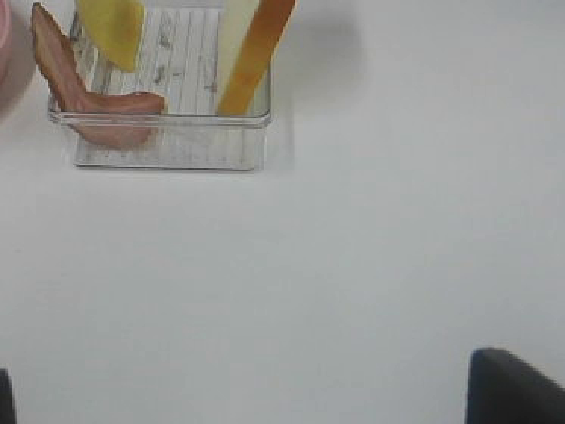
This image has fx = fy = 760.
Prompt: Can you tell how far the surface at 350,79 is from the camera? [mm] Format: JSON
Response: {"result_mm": 535}

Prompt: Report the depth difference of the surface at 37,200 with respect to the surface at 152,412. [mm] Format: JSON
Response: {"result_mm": 85}

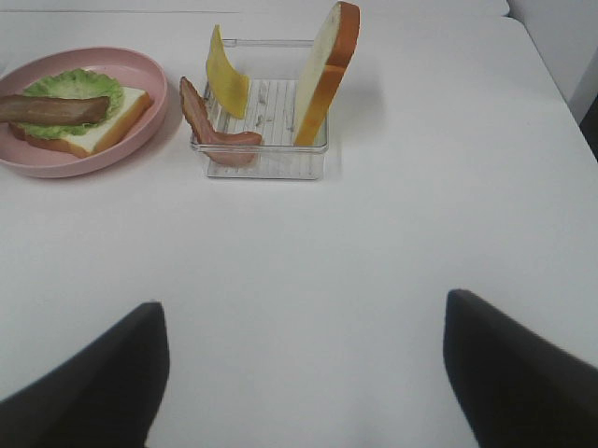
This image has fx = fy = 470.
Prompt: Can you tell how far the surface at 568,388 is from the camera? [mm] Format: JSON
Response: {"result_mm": 74}

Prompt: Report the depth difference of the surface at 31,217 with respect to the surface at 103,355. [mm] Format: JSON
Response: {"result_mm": 360}

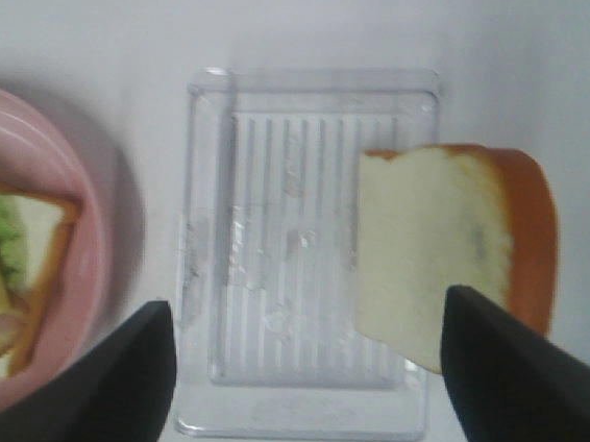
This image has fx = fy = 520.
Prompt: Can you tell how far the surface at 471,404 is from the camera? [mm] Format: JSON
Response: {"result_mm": 105}

